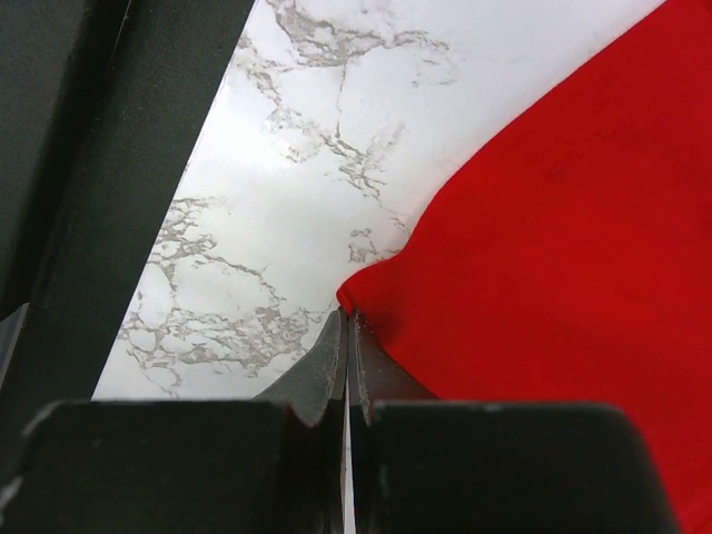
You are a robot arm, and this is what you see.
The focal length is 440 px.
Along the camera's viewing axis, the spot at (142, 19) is 12.2 cm out.
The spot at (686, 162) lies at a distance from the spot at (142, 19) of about 16.6 cm.
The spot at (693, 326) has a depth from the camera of 15.0 cm.
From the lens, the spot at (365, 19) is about 12.0 cm away.
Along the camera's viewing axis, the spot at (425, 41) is 12.3 cm out.
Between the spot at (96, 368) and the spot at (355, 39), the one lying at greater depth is the spot at (96, 368).
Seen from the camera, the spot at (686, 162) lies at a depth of 13.1 cm.
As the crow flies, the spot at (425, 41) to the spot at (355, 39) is 2.0 cm.
